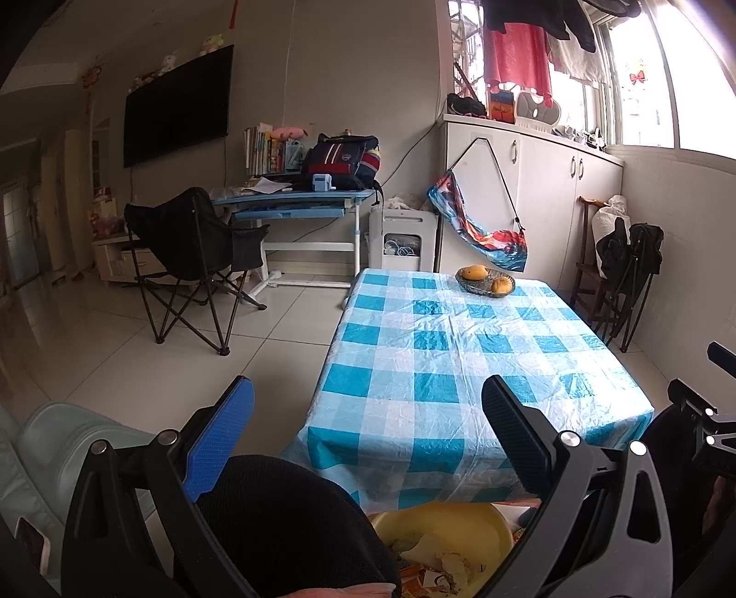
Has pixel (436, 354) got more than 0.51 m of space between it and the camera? No
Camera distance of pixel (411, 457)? Its depth is about 0.255 m.
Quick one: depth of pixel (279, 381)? Looks like 0.940 m.
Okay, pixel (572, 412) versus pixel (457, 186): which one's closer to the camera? That's pixel (572, 412).
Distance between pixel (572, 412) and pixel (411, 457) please Close to 0.213 m.
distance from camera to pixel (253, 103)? Depth: 1.379 m.
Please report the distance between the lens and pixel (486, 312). 0.517 m or so.
